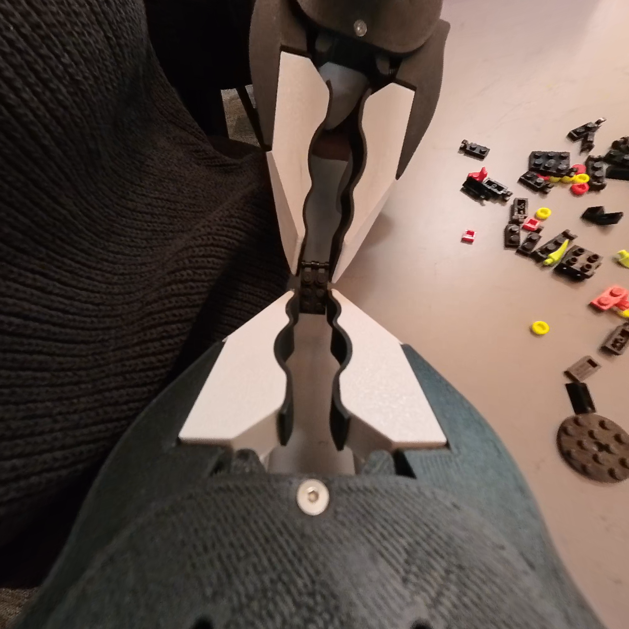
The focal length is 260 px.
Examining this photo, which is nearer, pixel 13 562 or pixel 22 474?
pixel 22 474

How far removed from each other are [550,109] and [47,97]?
322mm

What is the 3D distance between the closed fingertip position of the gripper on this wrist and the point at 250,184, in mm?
96

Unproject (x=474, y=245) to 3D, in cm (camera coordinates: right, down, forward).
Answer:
(11.4, -4.9, 18.8)

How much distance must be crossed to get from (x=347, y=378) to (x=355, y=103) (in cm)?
15.9

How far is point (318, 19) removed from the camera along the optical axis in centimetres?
11.4

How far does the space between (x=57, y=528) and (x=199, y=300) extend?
0.458ft

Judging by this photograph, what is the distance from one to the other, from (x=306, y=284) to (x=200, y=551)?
0.123 meters

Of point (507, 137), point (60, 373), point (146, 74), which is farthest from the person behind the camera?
point (507, 137)

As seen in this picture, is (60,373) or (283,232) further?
(283,232)

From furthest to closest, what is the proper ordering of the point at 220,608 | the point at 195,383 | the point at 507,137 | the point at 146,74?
the point at 507,137
the point at 146,74
the point at 195,383
the point at 220,608

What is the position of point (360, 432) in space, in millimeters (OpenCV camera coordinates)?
(12, 31, 69)

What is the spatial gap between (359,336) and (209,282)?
8.8 cm

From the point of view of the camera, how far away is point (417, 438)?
0.064 metres

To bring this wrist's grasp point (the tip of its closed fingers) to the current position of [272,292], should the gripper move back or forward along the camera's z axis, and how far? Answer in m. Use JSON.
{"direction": "forward", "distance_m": 0.025}

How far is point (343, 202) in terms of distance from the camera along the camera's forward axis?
14.9cm

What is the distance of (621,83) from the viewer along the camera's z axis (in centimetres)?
20.8

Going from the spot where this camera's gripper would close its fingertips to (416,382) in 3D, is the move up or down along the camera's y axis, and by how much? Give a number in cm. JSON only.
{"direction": "down", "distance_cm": 3.5}

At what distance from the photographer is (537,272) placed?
6.83 inches

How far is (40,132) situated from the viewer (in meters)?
0.092

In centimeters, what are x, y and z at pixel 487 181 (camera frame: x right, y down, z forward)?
(13.0, -10.0, 19.8)

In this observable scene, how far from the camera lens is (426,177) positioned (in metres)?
0.215

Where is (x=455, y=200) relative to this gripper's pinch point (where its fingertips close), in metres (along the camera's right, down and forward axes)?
(0.108, -0.073, 0.050)

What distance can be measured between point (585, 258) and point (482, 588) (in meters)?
0.204

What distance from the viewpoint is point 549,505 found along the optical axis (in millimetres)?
134

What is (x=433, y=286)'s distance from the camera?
0.184 meters
